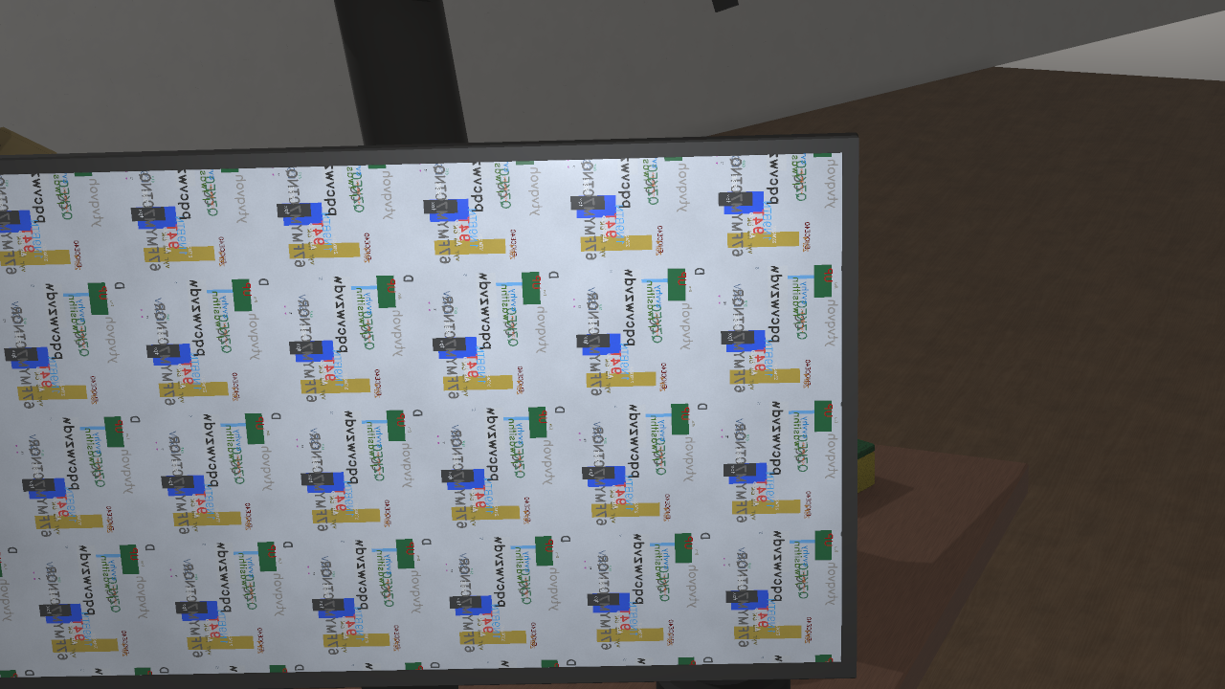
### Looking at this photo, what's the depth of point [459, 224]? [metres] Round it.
1.3

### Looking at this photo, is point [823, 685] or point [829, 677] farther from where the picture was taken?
point [823, 685]

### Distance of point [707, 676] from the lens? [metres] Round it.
1.4

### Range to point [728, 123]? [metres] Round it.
5.8

